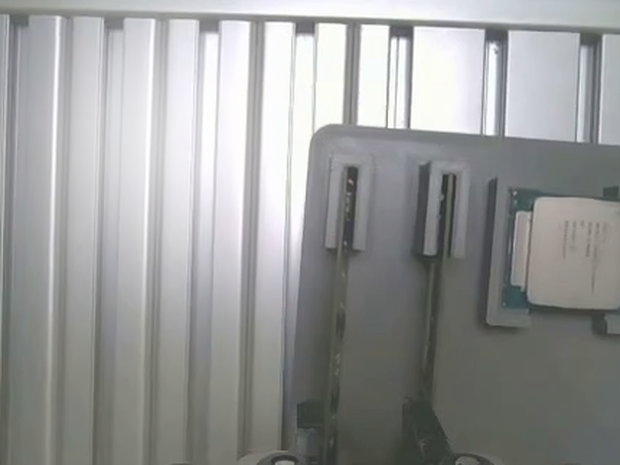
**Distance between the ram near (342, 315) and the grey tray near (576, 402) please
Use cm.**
10.3 cm

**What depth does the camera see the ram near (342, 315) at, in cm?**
22.4 cm

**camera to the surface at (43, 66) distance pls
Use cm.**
24.0 cm

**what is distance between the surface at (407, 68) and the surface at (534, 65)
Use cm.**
5.3 cm

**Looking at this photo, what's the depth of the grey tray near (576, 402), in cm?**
22.8 cm

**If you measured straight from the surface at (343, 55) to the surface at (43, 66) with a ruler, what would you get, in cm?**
12.6 cm

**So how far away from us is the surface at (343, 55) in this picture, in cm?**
23.8 cm

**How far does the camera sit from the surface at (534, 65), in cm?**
23.6 cm

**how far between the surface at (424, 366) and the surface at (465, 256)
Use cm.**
4.7 cm

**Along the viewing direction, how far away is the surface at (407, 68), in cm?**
23.8 cm

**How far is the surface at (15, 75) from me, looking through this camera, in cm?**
24.2 cm

